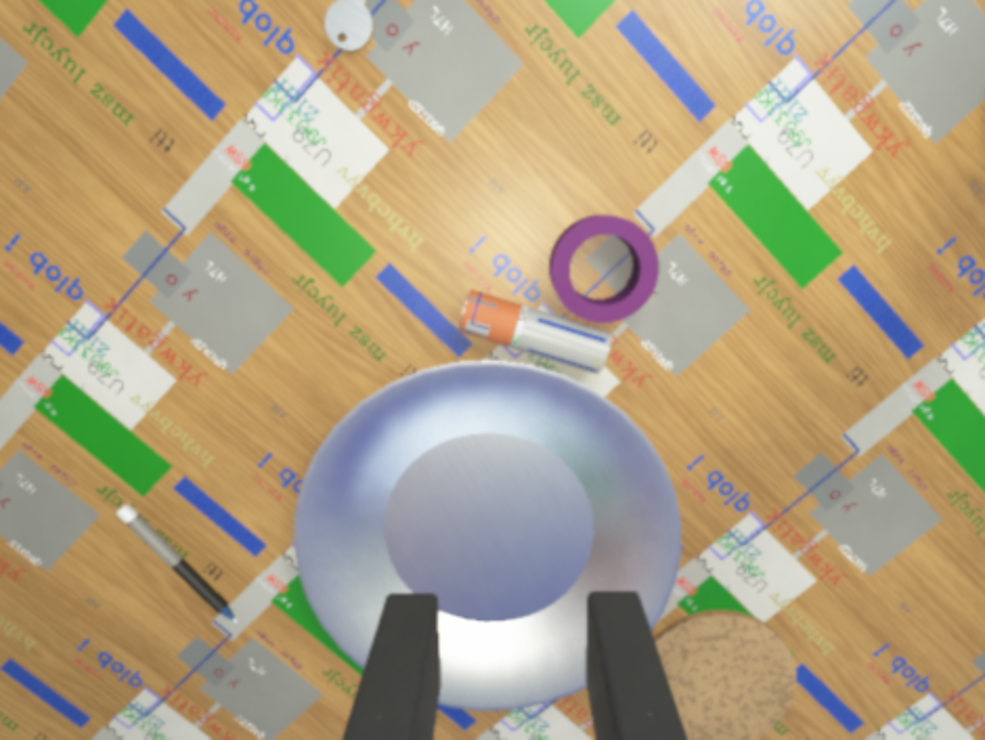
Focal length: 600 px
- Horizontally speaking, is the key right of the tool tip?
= No.
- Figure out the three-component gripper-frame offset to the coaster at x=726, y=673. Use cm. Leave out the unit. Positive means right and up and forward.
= (+12.0, -18.9, +20.5)
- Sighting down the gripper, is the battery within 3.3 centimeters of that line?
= Yes.
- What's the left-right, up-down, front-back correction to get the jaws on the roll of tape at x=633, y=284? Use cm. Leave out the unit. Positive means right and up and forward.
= (+5.7, +3.0, +19.5)
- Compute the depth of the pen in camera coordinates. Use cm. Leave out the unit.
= 31.7
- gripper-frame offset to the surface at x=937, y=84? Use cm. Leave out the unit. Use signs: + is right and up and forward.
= (+19.3, +11.8, +20.7)
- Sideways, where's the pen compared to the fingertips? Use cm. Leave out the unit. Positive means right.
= -17.7
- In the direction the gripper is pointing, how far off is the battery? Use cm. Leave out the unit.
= 18.8
